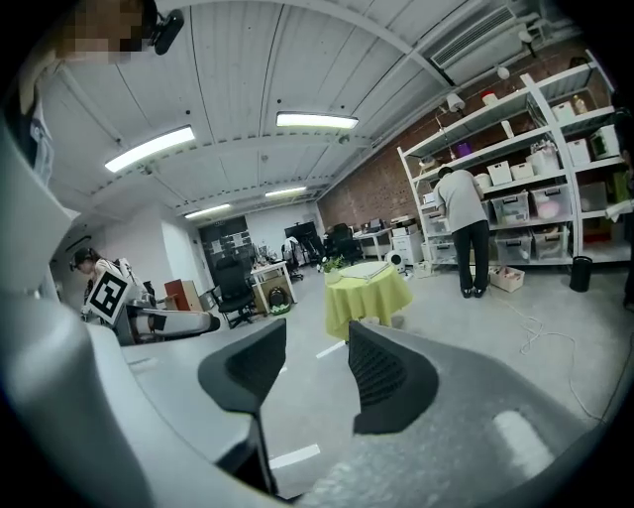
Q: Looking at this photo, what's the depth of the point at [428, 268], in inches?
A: 79.0 inches
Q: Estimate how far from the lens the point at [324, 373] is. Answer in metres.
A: 0.935 metres
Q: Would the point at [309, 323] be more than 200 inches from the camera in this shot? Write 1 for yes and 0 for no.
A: 0
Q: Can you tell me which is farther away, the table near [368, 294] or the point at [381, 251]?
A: the point at [381, 251]
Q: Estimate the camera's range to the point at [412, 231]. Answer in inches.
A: 96.3 inches
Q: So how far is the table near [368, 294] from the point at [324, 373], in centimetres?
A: 74.5 centimetres
